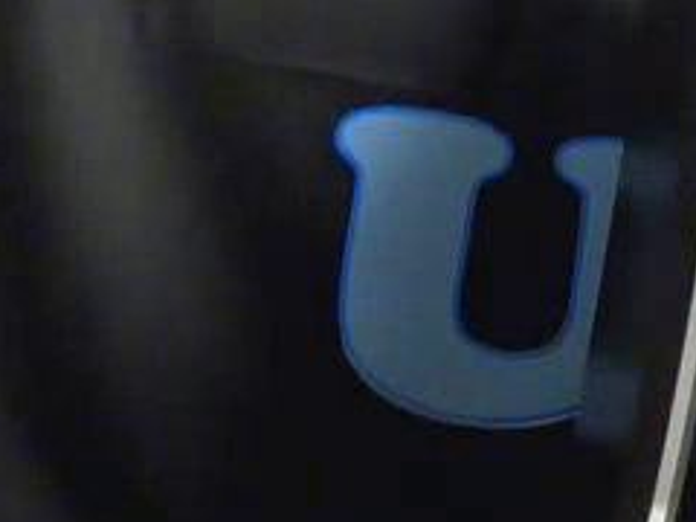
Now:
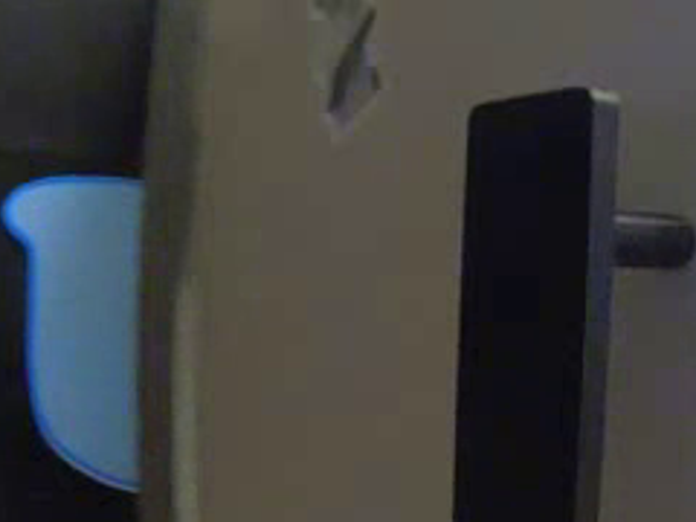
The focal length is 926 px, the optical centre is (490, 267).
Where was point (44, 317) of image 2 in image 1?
[364, 242]
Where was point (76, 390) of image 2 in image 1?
[389, 316]
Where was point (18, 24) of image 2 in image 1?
out of view
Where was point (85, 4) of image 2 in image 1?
out of view
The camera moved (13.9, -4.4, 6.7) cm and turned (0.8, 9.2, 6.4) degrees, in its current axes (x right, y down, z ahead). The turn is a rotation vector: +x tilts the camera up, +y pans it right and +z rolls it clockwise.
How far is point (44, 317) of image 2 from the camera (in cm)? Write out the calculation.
Same point in image 1: (364, 242)
Lens distortion: too large to triangulate
Depth by eye ~ 73.0 cm
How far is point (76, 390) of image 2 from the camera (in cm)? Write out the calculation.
Same point in image 1: (389, 316)
Lens distortion: too large to triangulate
Depth by eye ~ 73.1 cm
